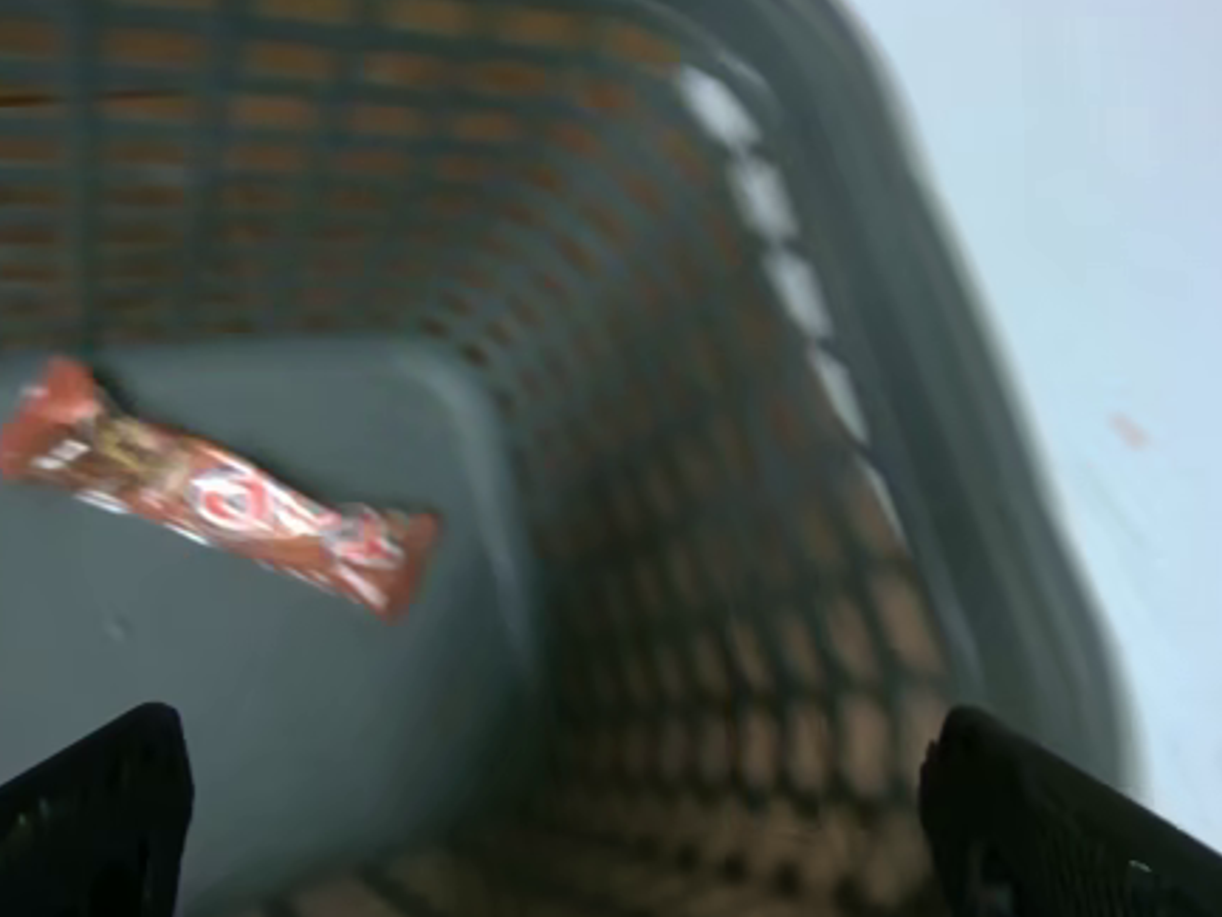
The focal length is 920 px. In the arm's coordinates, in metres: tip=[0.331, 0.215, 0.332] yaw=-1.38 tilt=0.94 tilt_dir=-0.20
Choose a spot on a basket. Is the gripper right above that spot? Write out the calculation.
Basket: at (452, 204)
Going straight down, the gripper lands at: (176, 793)
Error right in the picture ≈ 0.052 m
Error up in the picture ≈ 0.208 m
Picture right, in the arm's axes = (cos(yaw), sin(yaw)) = (cos(-1.38), sin(-1.38)) = (0.190, -0.982)
Picture up, in the arm's axes = (-sin(yaw), cos(yaw)) = (0.982, 0.190)
Move = error right * picture right + error up * picture up = 0.052 * (0.190, -0.982) + 0.208 * (0.982, 0.190) = (0.214, -0.012) m
New position = tip + move = (0.331, 0.215) + (0.214, -0.012) = (0.545, 0.203) m
Length of the move = sqrt(0.214^2 + (-0.012)^2) = 0.214 m
Lined up (within 0.02 m)? 0.214 >= 0.02, so no
